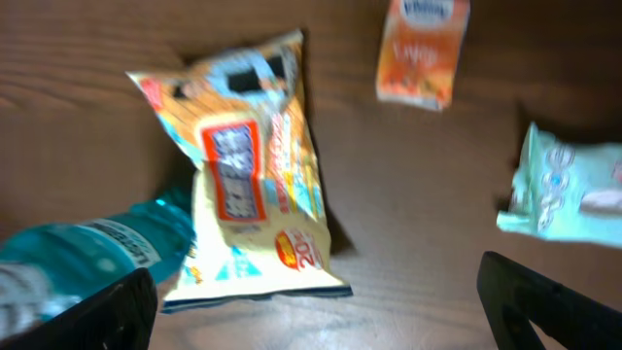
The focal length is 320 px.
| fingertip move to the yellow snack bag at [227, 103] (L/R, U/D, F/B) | left: 55 mm; up: 26 mm; forward: 142 mm |
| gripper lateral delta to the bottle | left: 128 mm |
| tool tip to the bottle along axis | 57 mm |
